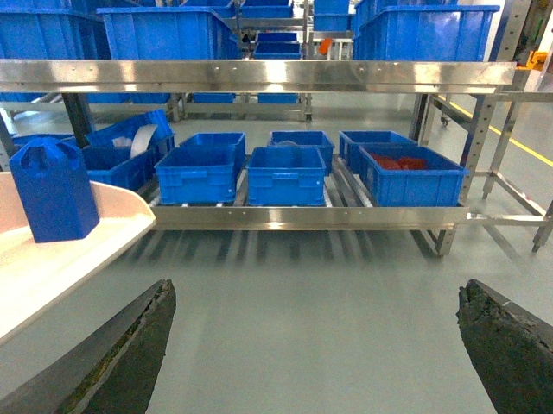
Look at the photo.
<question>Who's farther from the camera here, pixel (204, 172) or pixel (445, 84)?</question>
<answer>Pixel (204, 172).</answer>
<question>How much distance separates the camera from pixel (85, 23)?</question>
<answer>About 1.19 metres.</answer>
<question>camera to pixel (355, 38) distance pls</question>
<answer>About 1.78 metres.</answer>
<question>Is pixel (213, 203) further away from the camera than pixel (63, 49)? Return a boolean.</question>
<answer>True</answer>
